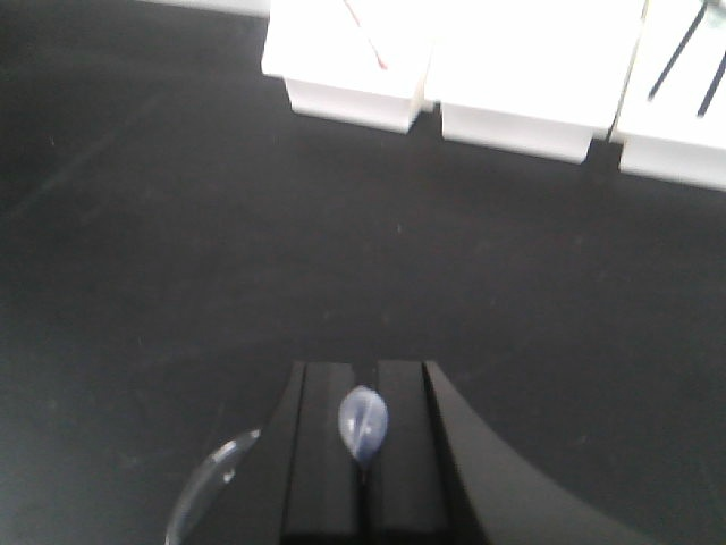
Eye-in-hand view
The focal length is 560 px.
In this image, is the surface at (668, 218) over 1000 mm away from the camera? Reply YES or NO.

NO

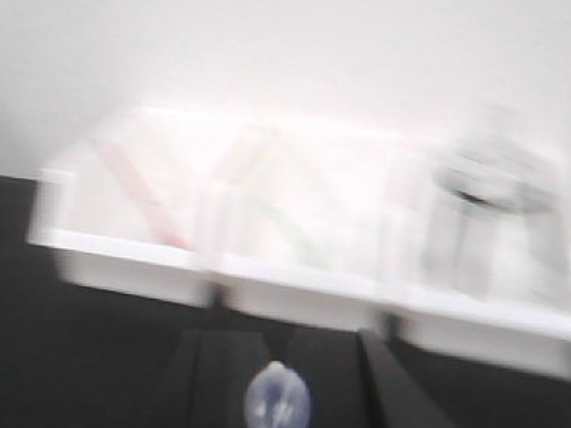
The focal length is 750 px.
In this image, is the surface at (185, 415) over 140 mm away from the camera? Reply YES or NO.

NO

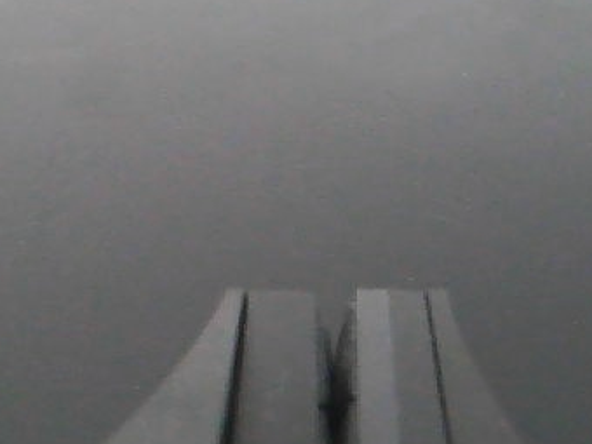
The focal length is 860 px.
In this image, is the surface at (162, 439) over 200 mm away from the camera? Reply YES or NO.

NO

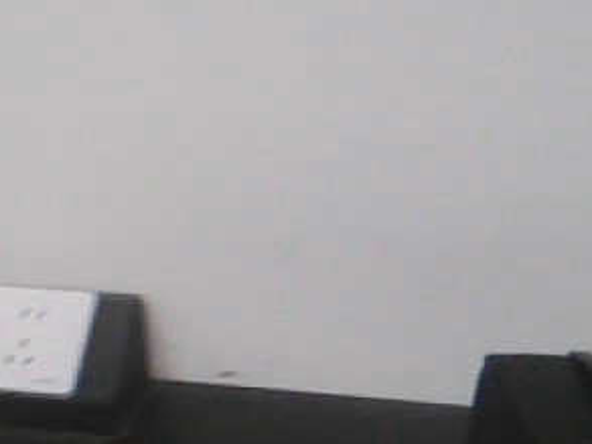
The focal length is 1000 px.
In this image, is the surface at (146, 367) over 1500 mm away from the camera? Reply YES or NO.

NO

